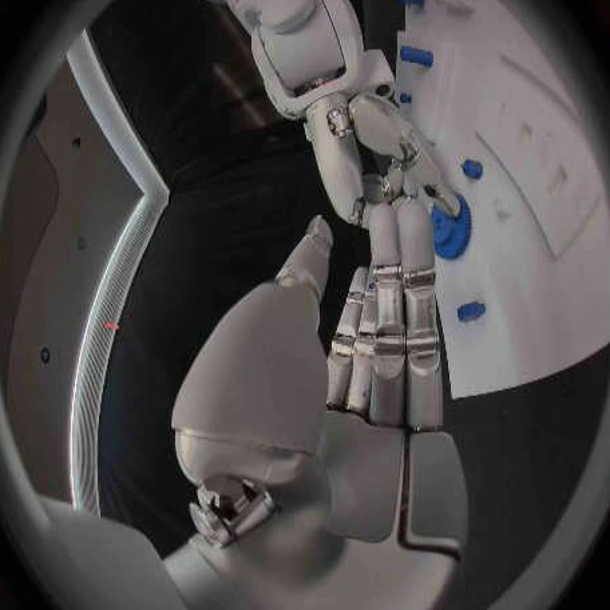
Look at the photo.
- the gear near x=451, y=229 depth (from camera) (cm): 14.8
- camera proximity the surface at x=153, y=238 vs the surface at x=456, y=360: surface at x=456, y=360
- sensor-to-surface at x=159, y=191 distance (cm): 104.8
